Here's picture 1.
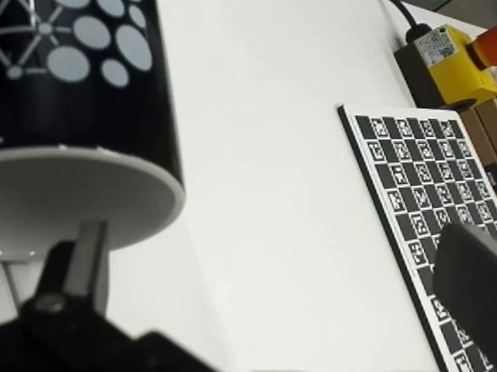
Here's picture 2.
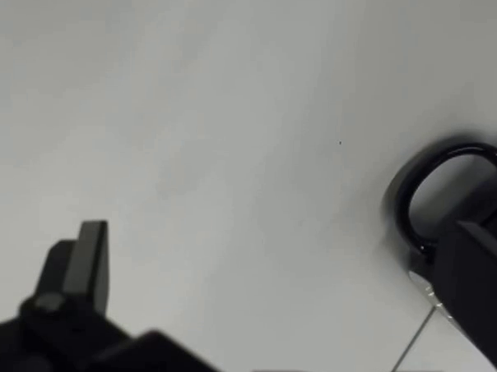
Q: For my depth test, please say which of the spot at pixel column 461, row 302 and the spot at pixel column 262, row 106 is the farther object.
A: the spot at pixel column 262, row 106
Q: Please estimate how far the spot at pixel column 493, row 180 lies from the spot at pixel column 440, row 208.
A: 3.6 cm
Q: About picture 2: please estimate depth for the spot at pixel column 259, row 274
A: 39.2 cm
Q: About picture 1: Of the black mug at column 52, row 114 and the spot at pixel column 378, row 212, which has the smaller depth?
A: the black mug at column 52, row 114
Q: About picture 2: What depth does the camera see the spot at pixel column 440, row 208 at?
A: 40.5 cm
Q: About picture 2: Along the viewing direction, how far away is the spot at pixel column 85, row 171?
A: 35.3 cm
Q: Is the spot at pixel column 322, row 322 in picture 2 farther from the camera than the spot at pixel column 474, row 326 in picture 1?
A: yes
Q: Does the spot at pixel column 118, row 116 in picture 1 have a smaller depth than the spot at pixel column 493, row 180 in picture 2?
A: yes
